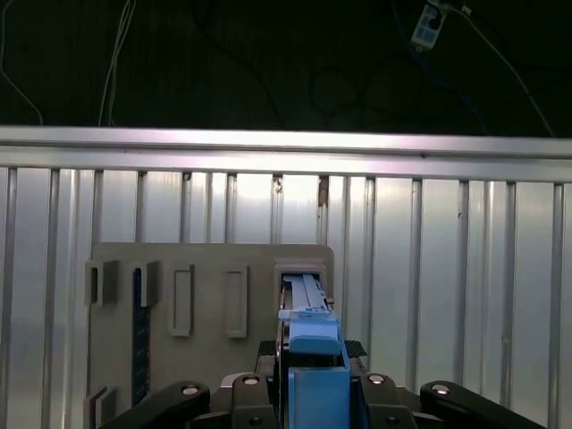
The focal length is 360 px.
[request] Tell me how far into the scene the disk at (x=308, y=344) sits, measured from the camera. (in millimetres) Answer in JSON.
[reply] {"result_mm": 131}
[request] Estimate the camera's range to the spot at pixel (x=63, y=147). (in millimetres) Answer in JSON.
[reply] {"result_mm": 315}
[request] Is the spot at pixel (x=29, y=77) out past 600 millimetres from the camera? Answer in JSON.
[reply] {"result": true}
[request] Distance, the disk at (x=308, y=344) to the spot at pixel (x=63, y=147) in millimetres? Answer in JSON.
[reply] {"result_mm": 298}
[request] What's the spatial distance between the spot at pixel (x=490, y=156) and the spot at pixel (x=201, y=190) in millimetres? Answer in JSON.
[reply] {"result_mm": 250}
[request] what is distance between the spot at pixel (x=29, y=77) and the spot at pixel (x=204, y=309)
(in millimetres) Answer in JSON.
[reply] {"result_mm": 1336}
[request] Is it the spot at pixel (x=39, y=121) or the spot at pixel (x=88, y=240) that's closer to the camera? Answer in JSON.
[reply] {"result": "spot at pixel (x=88, y=240)"}
